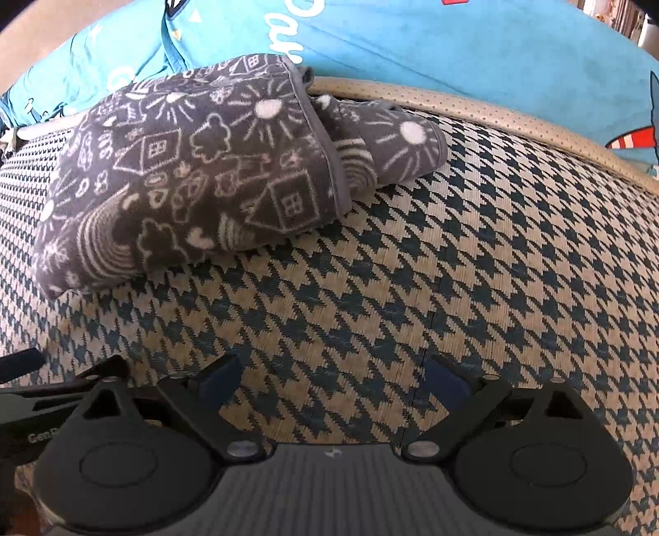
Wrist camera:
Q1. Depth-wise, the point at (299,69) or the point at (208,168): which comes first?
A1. the point at (208,168)

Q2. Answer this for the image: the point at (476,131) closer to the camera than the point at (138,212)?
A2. no

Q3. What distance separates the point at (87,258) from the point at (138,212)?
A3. 4.2 centimetres

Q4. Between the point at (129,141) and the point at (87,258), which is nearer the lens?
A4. the point at (87,258)

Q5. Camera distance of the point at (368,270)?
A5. 17.6 centimetres

